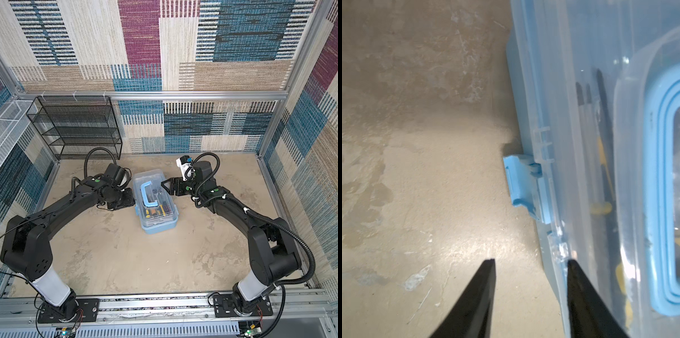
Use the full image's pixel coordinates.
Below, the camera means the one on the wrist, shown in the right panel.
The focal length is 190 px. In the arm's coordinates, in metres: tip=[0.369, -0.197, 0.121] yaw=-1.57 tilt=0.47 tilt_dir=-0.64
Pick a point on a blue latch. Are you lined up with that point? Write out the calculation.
Blue latch: at (521, 181)
Going straight down, the gripper lands at: (497, 205)
Error right in the image ≈ 0.020 m
Error up in the image ≈ 0.026 m
Image right, in the arm's axes = (cos(yaw), sin(yaw)) = (cos(-1.57), sin(-1.57)) = (0.001, -1.000)
Image up, in the arm's axes = (-sin(yaw), cos(yaw)) = (1.000, 0.001)
Move = error right · image right + error up · image up = 0.020 · (0.001, -1.000) + 0.026 · (1.000, 0.001) = (0.026, -0.020) m
New position = tip + move = (0.369, -0.197) + (0.026, -0.020) = (0.395, -0.217) m
Length of the move = √(0.026² + (-0.020)²) = 0.033 m
Lined up (within 0.02 m)? 0.033 ≥ 0.02, so no
